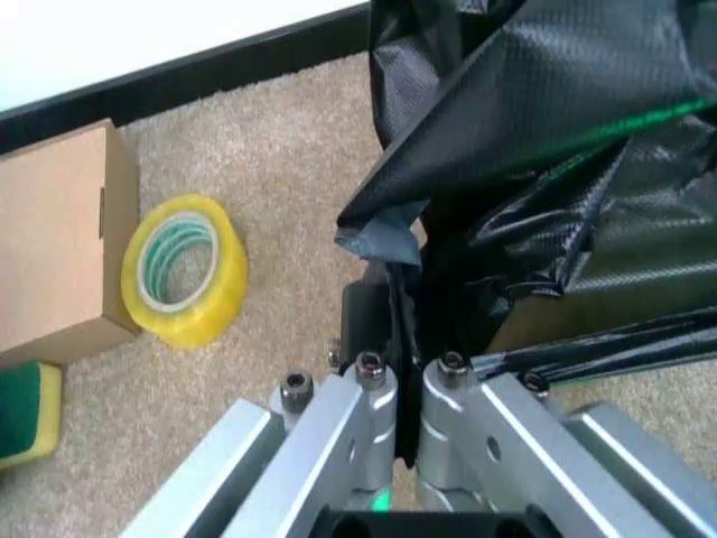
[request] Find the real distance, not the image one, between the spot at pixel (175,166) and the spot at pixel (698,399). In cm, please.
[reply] 58.9 cm.
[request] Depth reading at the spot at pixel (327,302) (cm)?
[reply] 39.5 cm.
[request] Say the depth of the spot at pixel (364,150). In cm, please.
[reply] 45.8 cm.
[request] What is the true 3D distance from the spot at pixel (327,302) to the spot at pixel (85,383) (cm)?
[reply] 25.4 cm.
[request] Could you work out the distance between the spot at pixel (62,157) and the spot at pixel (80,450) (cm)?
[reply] 23.7 cm.
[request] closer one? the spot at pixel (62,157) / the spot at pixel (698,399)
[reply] The spot at pixel (698,399).
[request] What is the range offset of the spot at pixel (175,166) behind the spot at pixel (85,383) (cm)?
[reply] 9.2 cm.
